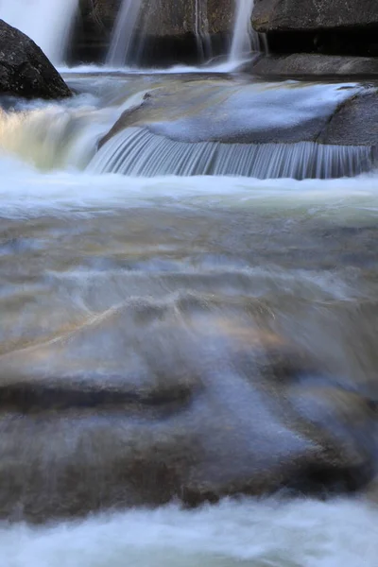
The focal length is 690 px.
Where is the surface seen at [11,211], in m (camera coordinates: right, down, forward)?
(-1.18, -0.48, 4.60)

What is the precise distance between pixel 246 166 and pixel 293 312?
12.2 ft

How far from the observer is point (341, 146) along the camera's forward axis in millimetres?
5957

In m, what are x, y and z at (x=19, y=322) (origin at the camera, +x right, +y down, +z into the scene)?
(-0.58, 0.13, 2.37)

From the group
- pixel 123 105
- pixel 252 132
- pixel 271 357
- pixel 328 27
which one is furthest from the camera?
pixel 328 27

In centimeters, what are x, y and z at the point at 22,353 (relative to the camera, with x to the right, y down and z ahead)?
(-50, 21, 209)

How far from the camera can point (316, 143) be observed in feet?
19.8

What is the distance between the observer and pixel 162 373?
6.69 ft

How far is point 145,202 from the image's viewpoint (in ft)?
16.3

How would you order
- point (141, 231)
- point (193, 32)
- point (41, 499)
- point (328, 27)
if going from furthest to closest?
point (193, 32)
point (328, 27)
point (141, 231)
point (41, 499)

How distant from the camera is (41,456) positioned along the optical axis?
1797 mm

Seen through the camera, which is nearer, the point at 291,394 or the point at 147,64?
the point at 291,394

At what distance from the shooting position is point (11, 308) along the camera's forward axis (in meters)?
2.49

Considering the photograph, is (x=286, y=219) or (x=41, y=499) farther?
(x=286, y=219)

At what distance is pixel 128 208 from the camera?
472cm

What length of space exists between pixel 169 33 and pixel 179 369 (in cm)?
1155

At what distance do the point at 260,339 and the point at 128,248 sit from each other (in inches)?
57.5

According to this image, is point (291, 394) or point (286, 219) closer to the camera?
point (291, 394)

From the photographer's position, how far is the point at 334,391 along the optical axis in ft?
6.81

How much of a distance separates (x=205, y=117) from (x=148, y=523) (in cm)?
534

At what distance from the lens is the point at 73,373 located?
1980 mm

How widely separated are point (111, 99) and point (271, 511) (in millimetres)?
7007

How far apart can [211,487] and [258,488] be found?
0.40ft
